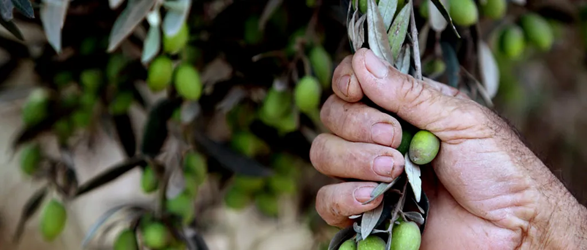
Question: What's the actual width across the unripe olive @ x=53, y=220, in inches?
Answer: The unripe olive @ x=53, y=220: about 0.5 inches.

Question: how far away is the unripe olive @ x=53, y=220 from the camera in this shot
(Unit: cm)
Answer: The unripe olive @ x=53, y=220 sits about 54.1 centimeters away.

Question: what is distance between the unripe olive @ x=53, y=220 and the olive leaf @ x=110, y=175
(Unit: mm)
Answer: My estimate is 42 millimeters.

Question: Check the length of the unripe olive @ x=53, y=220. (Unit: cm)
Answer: 2.3 centimeters.

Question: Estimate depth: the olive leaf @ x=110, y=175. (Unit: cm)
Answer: It's about 53.3 centimeters away.

